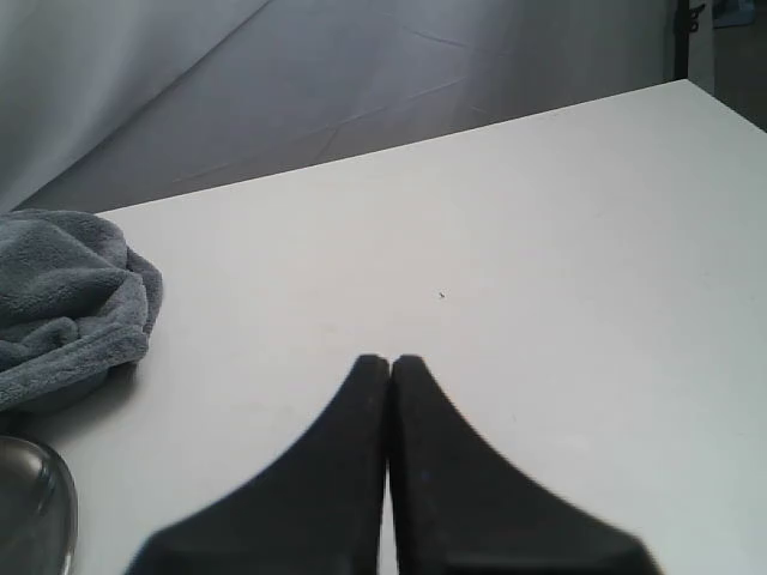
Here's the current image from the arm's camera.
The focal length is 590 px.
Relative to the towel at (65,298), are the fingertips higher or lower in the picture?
lower
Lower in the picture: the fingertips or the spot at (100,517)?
the spot at (100,517)
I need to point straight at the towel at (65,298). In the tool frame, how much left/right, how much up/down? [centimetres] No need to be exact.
24 centimetres to the left / 11 centimetres down
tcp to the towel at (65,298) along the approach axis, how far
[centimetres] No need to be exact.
32 centimetres
